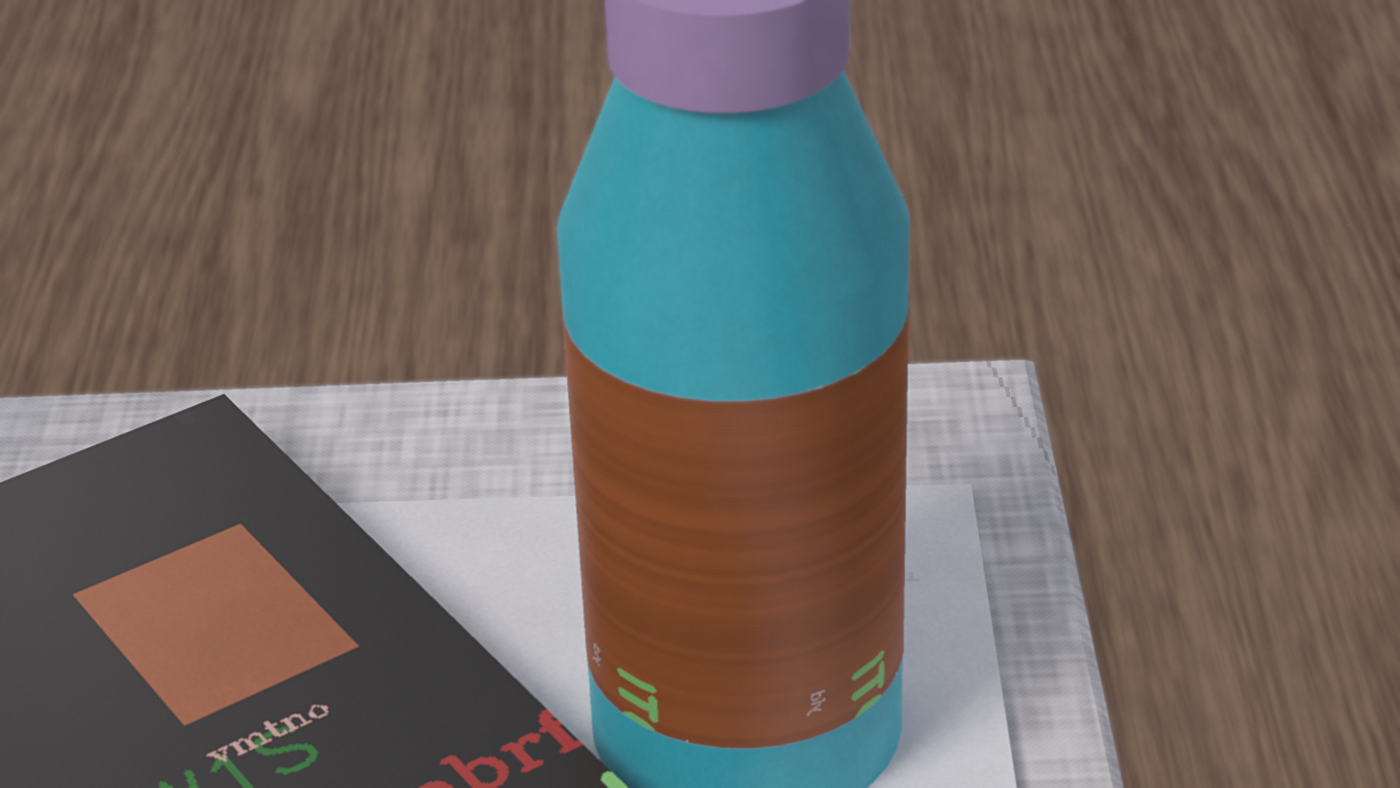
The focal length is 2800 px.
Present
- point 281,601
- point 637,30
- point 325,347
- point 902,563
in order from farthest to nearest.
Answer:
point 325,347 > point 281,601 > point 902,563 > point 637,30

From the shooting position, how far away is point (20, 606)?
41.8 centimetres

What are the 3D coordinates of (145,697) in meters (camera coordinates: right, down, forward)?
(-0.079, 0.043, 0.400)

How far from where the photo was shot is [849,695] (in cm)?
38.5

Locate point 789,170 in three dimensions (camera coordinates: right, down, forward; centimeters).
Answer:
(1.1, -2.7, 34.1)

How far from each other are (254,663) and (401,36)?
185.8cm

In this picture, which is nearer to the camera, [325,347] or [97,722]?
[97,722]

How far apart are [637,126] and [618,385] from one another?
3.4 cm

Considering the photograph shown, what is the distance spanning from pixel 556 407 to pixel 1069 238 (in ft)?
4.92

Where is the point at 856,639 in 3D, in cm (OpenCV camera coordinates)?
(2.1, 3.3, 38.0)

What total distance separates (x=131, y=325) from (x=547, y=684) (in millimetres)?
1523

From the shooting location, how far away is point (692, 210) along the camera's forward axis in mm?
341

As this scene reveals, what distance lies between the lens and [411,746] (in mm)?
390

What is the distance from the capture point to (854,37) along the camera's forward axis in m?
2.20

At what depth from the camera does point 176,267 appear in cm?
195.5

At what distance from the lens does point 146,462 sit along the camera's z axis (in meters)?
0.45

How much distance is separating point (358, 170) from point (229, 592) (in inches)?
65.30

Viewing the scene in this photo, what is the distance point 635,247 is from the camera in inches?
13.60

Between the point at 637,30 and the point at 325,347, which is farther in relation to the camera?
the point at 325,347

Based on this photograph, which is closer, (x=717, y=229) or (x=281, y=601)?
(x=717, y=229)

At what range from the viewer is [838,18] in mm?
338

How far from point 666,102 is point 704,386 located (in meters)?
0.04

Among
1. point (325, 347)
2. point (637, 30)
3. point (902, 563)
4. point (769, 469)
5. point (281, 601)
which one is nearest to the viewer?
point (637, 30)
